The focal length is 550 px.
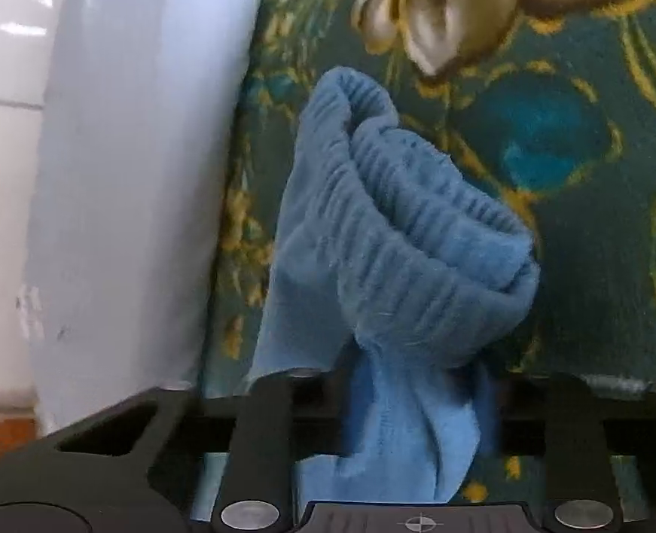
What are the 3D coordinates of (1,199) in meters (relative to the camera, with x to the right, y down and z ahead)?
(-0.958, -0.170, 1.429)

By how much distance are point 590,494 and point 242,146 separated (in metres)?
0.28

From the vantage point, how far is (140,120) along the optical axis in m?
0.35

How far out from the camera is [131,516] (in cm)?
5.9

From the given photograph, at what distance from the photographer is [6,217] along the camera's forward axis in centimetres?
146.1

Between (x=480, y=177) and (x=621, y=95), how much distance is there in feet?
0.17

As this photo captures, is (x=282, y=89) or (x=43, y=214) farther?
(x=43, y=214)

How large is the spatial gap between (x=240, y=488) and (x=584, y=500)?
0.137ft

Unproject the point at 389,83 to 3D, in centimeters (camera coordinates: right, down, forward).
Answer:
(2.2, -6.9, 20.3)

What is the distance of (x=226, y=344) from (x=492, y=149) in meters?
0.22

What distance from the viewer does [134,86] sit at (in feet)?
1.20

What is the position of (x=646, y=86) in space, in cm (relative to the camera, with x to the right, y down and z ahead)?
(7.7, -4.4, 11.6)

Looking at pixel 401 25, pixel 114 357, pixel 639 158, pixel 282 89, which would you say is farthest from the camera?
pixel 114 357

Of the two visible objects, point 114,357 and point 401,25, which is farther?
point 114,357

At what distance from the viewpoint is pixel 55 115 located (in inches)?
38.02

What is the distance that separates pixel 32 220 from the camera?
4.004 ft

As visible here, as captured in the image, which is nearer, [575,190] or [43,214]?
[575,190]

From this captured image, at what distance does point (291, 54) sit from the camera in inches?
10.67

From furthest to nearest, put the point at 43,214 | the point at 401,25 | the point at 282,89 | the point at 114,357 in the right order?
the point at 43,214 → the point at 114,357 → the point at 282,89 → the point at 401,25

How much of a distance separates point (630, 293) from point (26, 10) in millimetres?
1555

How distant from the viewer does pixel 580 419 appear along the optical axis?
77 millimetres

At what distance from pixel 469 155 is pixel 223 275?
0.20 m

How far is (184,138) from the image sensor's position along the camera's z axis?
0.31 m
